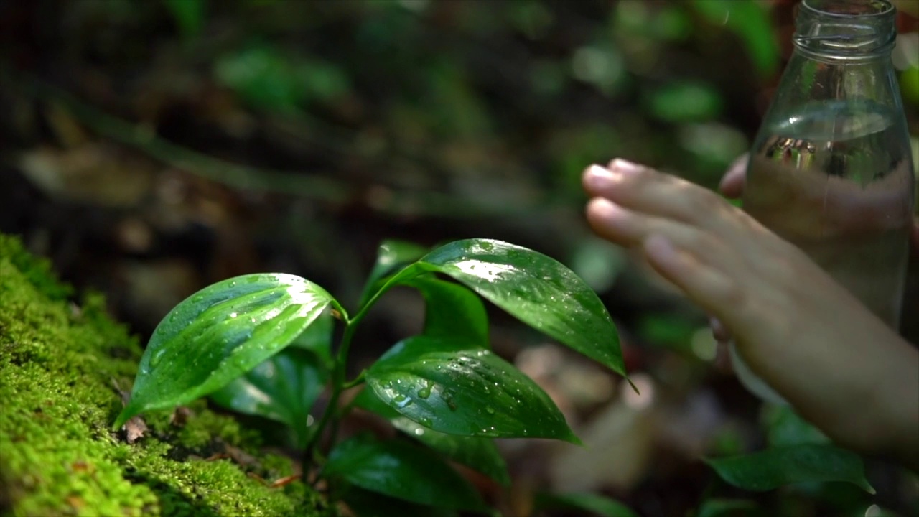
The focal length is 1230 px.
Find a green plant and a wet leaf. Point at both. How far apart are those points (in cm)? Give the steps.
Green plant: at (404, 383), depth ≈ 51.0 cm
Wet leaf: at (222, 337), depth ≈ 47.2 cm
Difference across the image ≈ 7.2 cm
Depth difference = 51.0 − 47.2 = 3.8 cm
Distance = √(difference across the image² + depth difference²) = √(7.2² + 3.8²) = 8.1 cm
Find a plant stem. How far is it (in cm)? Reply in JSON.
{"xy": [338, 377], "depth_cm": 55.5}
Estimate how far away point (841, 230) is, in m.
0.612
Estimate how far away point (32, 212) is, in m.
0.787
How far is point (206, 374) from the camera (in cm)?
46.5
